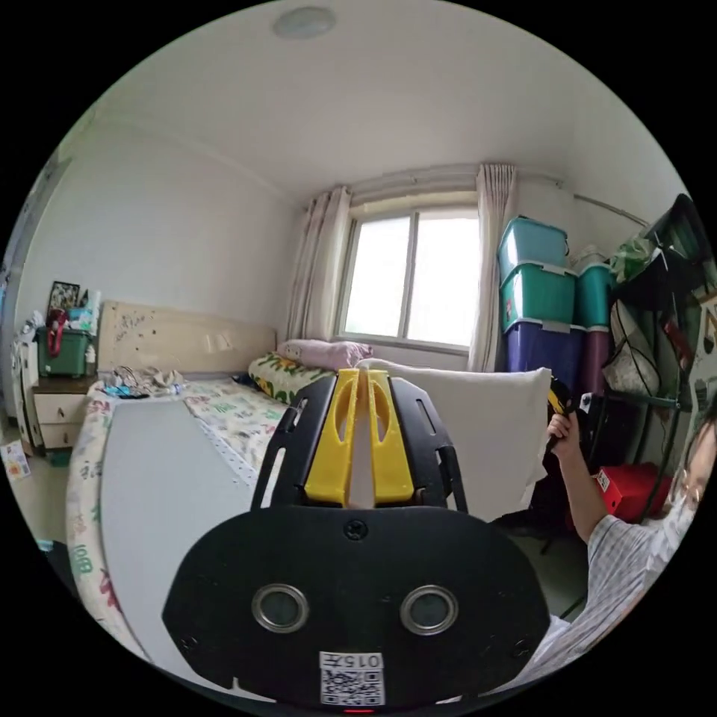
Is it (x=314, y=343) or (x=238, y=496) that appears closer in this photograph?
(x=238, y=496)

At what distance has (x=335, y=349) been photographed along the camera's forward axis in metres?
2.27

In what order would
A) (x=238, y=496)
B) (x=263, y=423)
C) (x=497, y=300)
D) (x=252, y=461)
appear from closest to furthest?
(x=238, y=496)
(x=252, y=461)
(x=263, y=423)
(x=497, y=300)

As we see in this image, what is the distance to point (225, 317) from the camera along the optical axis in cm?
273.5

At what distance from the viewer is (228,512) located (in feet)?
1.72

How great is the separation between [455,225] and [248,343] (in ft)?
11.89

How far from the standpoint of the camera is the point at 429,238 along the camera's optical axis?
256.5 cm

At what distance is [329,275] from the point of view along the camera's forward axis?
2910 mm

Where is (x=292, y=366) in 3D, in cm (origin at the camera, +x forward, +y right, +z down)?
(241.0, -81.1, 0.4)

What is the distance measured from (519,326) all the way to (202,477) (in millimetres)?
2139

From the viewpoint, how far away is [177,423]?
1.04 meters

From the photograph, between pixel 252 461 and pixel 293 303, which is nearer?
pixel 252 461

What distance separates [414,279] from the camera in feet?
8.84

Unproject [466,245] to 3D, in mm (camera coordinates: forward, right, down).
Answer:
(2315, 1417, -1611)

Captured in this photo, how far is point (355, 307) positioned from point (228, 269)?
206.6cm

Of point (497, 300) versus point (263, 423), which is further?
point (497, 300)

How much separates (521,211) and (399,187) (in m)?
1.88

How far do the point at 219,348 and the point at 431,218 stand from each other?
371.8 cm

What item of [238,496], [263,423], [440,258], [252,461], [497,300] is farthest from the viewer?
[440,258]

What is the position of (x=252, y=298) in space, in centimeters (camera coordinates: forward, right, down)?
(304.9, -177.4, -110.4)

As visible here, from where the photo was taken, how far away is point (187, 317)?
7.271ft

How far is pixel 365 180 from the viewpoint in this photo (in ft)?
8.76

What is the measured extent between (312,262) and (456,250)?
213.5 cm
